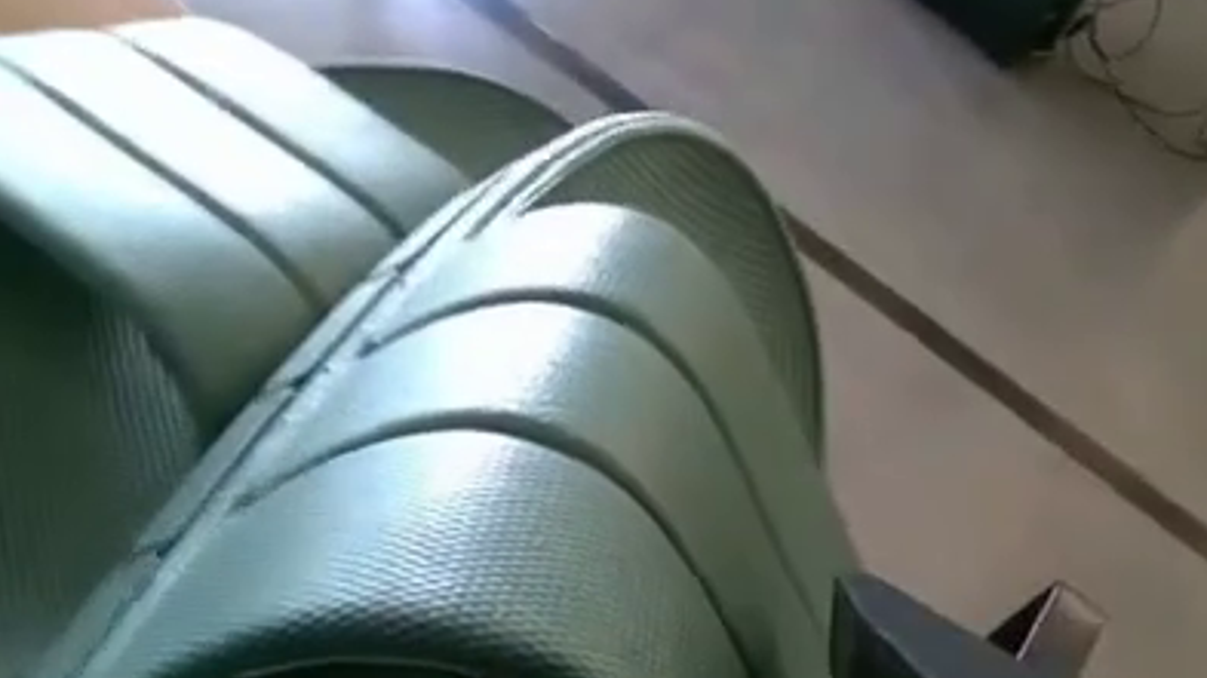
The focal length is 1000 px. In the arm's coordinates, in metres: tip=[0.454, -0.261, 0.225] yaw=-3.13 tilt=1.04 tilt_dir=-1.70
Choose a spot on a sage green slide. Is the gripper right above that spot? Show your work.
Sage green slide: pixel (505, 501)
Spot straight below the gripper: (740, 612)
Error right in the picture ≈ -0.028 m
Error up in the picture ≈ -0.004 m
Picture right, in the arm's axes = (cos(yaw), sin(yaw)) = (cos(-3.13), sin(-3.13)) = (-1.000, -0.012)
Picture up, in the arm's axes = (-sin(yaw), cos(yaw)) = (0.012, -1.000)
Move = error right × picture right + error up × picture up = -0.028 × (-1.000, -0.012) + (-0.004) × (0.012, -1.000) = (0.028, 0.004) m
New position = tip + move = (0.454, -0.261) + (0.028, 0.004) = (0.482, -0.257) m
Length of the move = √(0.028² + 0.004²) = 0.028 m
Lined up (within 0.02 m)? 0.028 ≥ 0.02, so no
